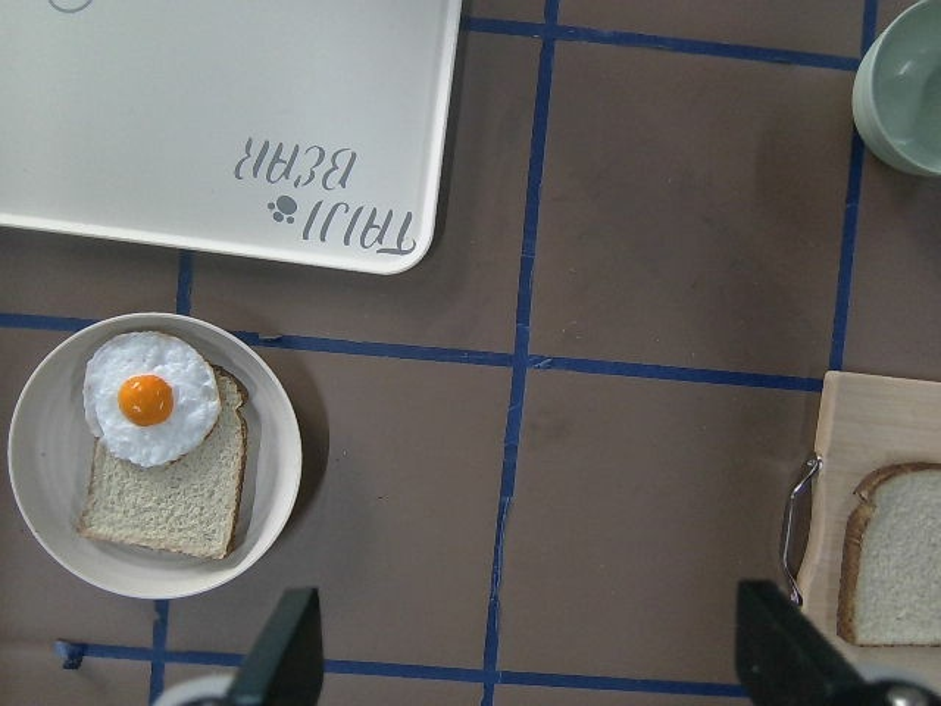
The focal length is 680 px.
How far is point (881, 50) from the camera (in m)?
0.452
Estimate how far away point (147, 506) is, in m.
0.472
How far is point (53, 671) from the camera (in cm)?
49.5
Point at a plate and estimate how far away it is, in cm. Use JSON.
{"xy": [50, 444], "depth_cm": 47.6}
